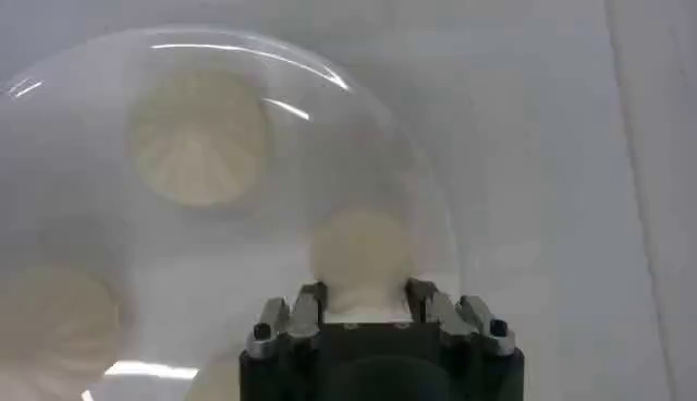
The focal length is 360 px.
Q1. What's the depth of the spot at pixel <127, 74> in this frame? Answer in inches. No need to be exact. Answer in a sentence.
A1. The distance from the camera to the spot at pixel <127, 74> is 8 in.

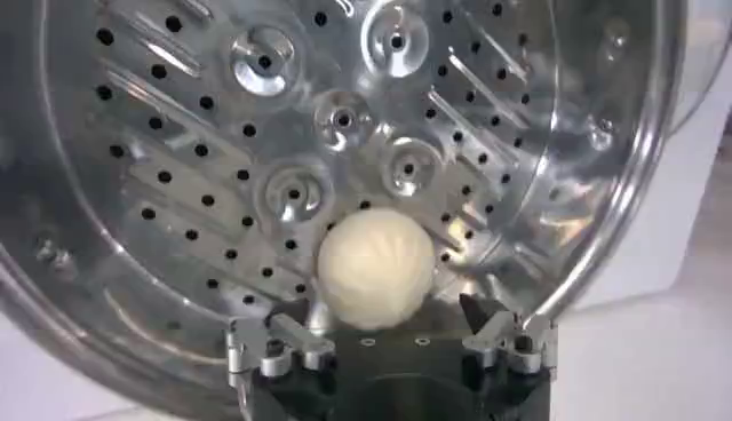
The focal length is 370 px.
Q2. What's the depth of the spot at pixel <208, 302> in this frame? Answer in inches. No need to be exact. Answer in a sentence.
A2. The distance from the camera to the spot at pixel <208, 302> is 9 in.

